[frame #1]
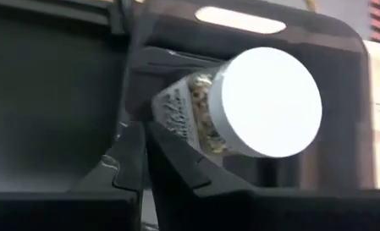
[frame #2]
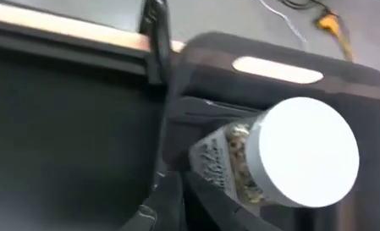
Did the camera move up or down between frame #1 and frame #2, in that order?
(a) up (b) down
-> a
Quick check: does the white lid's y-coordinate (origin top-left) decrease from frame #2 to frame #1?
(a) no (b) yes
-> b
